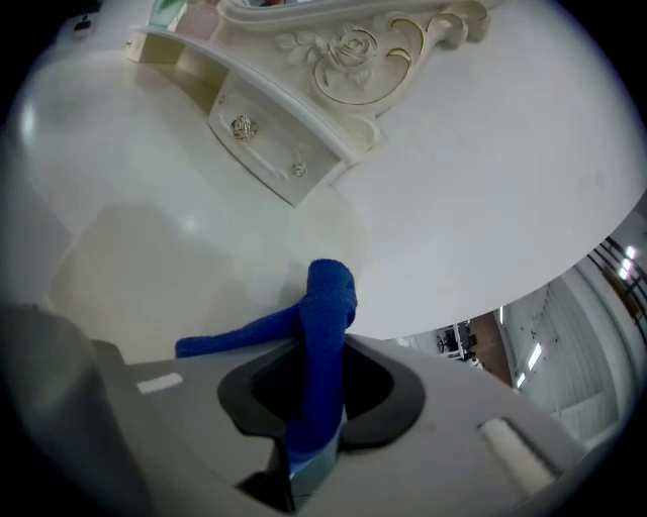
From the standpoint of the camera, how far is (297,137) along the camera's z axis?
0.377ft

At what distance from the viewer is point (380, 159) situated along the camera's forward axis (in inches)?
7.56

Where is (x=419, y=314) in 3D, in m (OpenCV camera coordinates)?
(0.268, 0.160, 0.378)

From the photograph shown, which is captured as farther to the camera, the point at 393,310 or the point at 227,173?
the point at 393,310

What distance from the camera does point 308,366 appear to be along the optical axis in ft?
0.257

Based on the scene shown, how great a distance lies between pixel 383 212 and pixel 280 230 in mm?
179

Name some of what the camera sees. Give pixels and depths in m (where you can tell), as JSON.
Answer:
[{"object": "blue cloth", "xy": [331, 294], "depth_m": 0.098}, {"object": "tabletop", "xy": [153, 213]}]

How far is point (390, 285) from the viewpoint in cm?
33.9

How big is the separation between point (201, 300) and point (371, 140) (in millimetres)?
259

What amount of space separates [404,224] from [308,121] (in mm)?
215

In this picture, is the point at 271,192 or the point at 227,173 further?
the point at 271,192

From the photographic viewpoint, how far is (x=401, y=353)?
67mm

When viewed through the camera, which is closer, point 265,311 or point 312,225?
point 265,311

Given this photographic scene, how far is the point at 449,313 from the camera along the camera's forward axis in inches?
13.61

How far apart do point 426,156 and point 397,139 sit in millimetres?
47

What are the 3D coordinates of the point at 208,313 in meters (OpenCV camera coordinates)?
(-0.071, 0.034, 0.078)

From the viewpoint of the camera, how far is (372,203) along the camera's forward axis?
0.778 ft

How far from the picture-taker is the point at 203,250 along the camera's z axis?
0.090 metres
